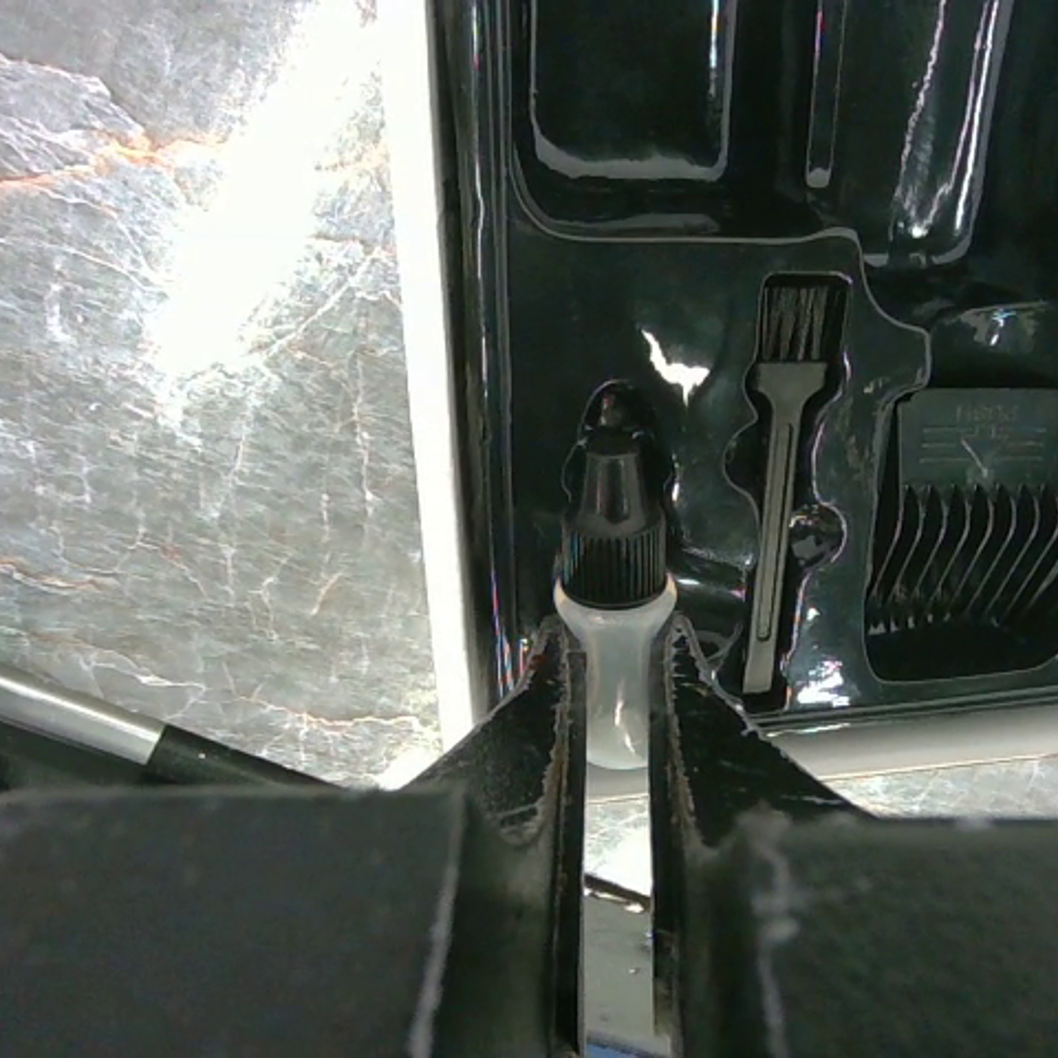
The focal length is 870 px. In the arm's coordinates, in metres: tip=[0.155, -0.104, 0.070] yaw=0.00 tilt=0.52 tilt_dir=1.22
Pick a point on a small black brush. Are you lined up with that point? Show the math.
Small black brush: at (794, 309)
Spot straight below the gripper: (624, 640)
Offset right in the image ≈ 0.031 m
Offset up in the image ≈ 0.053 m
Image right, in the arm's axes = (cos(yaw), sin(yaw)) = (cos(0.00), sin(0.00)) = (1.000, 0.000)
Image up, in the arm's axes = (-sin(yaw), cos(yaw)) = (0.000, 1.000)
Move = offset right × image right + offset up × image up = 0.031 × (1.000, 0.000) + 0.053 × (0.000, 1.000) = (0.031, 0.053) m
New position = tip + move = (0.155, -0.104) + (0.031, 0.053) = (0.186, -0.051) m
Length of the move = √(0.031² + 0.053²) = 0.061 m
Lined up (within 0.02 m)? 0.061 ≥ 0.02, so no
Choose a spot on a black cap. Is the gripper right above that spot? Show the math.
Black cap: at (613, 530)
Spot straight below the gripper: (624, 640)
Offset right in the image ≈ -0.004 m
Offset up in the image ≈ 0.027 m
Image right, in the arm's axes = (cos(yaw), sin(yaw)) = (cos(0.00), sin(0.00)) = (1.000, 0.000)
Image up, in the arm's axes = (-sin(yaw), cos(yaw)) = (0.000, 1.000)
Move = offset right × image right + offset up × image up = -0.004 × (1.000, 0.000) + 0.027 × (0.000, 1.000) = (-0.004, 0.027) m
New position = tip + move = (0.155, -0.104) + (-0.004, 0.027) = (0.151, -0.077) m
Length of the move = √((-0.004)² + 0.027²) = 0.027 m
Lined up (within 0.02 m)? 0.027 ≥ 0.02, so no
